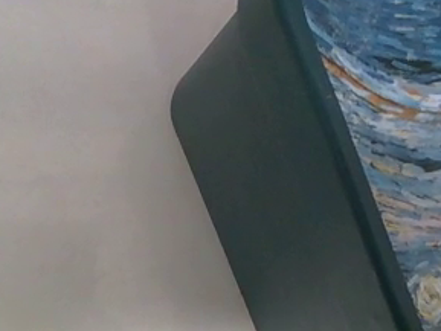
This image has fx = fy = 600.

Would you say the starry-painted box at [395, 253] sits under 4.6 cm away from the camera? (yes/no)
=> no
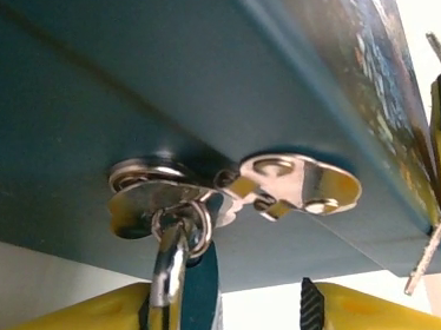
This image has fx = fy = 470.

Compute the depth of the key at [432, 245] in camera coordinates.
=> about 9.2 cm
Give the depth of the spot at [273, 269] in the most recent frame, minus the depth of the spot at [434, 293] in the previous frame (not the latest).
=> 4.6 cm
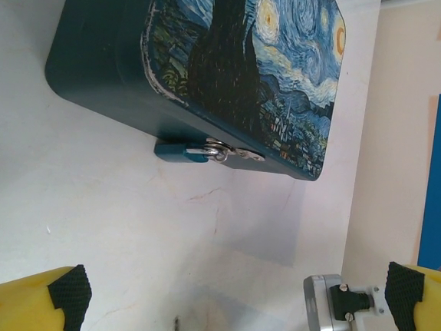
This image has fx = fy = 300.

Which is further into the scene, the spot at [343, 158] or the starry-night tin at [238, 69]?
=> the spot at [343, 158]
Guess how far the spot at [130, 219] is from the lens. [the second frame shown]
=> about 7.1 cm
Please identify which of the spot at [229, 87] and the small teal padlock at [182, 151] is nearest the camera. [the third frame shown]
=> the spot at [229, 87]
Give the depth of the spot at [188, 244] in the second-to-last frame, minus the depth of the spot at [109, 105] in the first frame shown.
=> -7.4 cm
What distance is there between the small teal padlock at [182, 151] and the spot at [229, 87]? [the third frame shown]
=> about 6.3 cm
